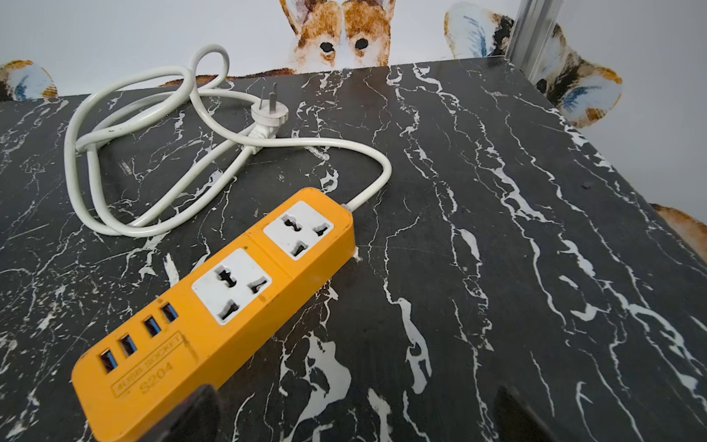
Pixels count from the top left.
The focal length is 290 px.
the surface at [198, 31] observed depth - 39 cm
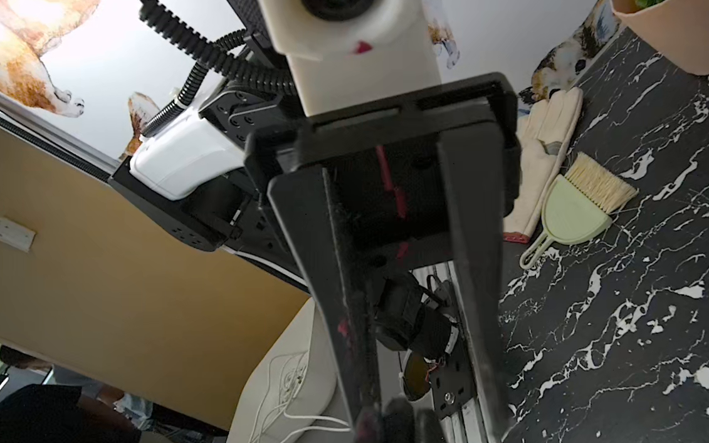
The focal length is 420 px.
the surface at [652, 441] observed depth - 32 cm
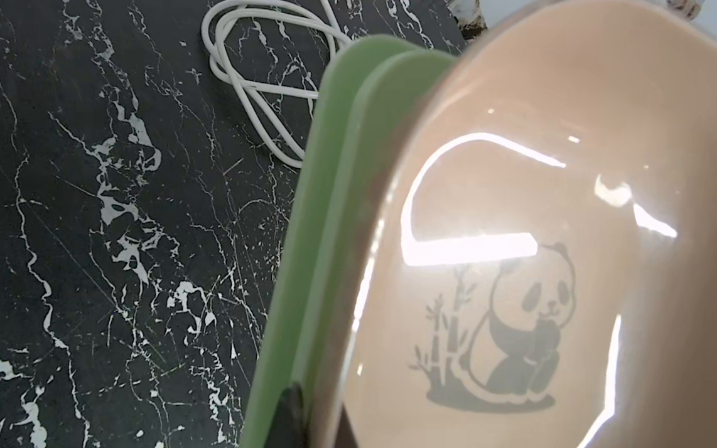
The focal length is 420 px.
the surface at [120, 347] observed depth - 30 cm
